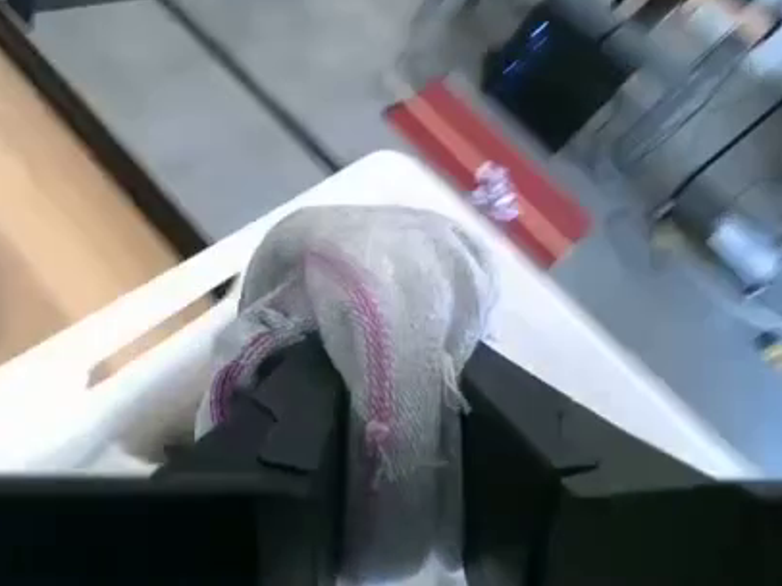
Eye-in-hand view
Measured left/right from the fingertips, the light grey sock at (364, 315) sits 0.6 centimetres left.
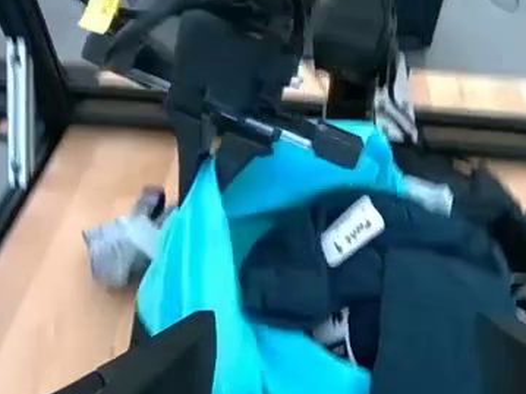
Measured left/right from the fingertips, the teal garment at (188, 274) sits 8.6 centimetres left.
